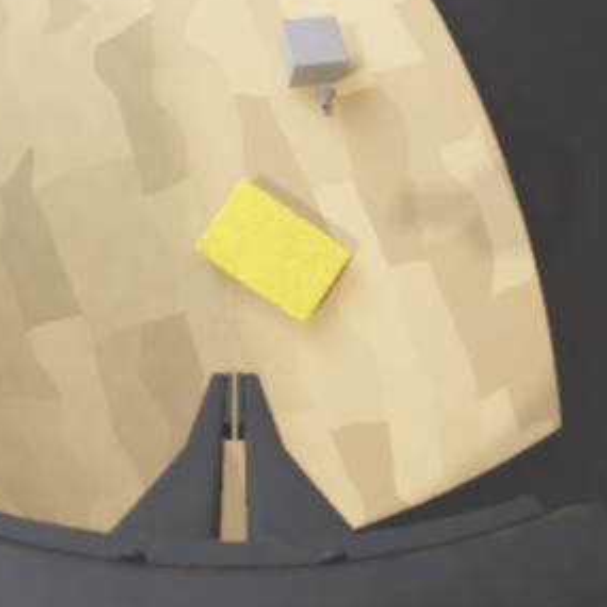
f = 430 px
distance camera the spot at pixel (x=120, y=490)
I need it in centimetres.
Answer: 36.0 cm
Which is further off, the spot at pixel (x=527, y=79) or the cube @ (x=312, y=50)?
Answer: The spot at pixel (x=527, y=79)
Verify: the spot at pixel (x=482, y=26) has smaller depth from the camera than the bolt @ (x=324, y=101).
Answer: No
